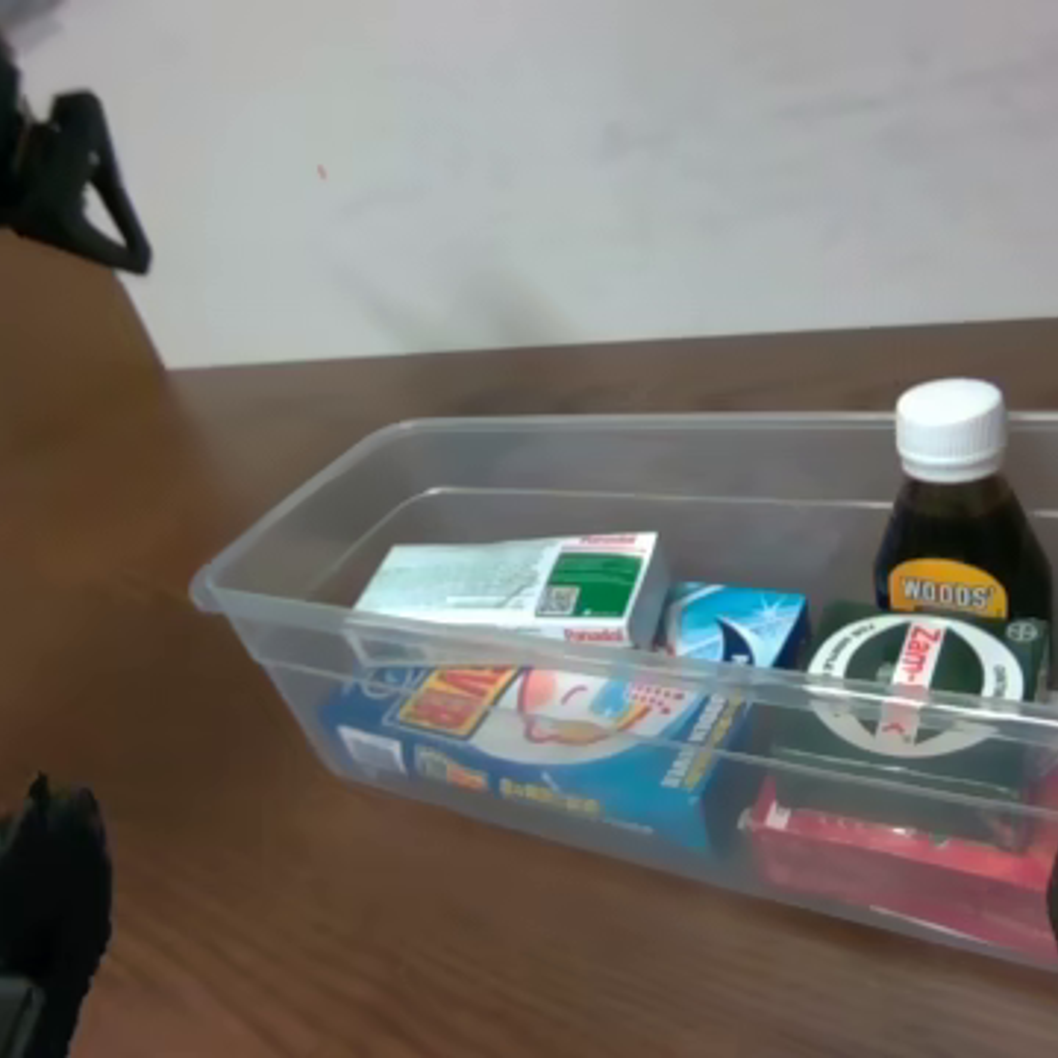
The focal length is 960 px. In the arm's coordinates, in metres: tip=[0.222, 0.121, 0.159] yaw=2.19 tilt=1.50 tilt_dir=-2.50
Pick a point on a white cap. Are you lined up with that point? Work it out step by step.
White cap: at (950, 433)
Where the gripper would land, going straight down: below the image
Gap right in the image ~ 0.090 m
Gap up in the image ~ 0.184 m
Image right, in the arm's axes = (cos(yaw), sin(yaw)) = (cos(2.19), sin(2.19)) = (-0.580, 0.814)
Image up, in the arm's axes = (-sin(yaw), cos(yaw)) = (-0.814, -0.580)
Move = gap right * image right + gap up * image up = 0.090 * (-0.580, 0.814) + 0.184 * (-0.814, -0.580) = (-0.202, -0.033) m
Goal = tip + move = (0.222, 0.121) + (-0.202, -0.033) = (0.020, 0.088) m
Distance to move = sqrt((-0.202)**2 + (-0.033)**2) = 0.205 m
Lined up (within 0.02 m)? 0.205 >= 0.02, so no
